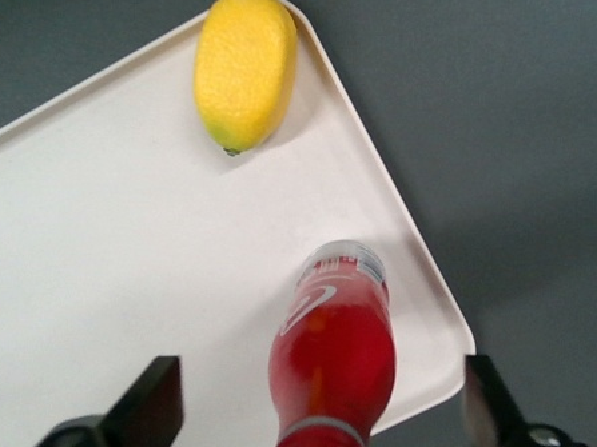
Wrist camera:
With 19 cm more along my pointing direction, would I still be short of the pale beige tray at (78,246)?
no
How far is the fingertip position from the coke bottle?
1.2 cm in a straight line.
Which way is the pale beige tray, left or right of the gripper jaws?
The answer is left.
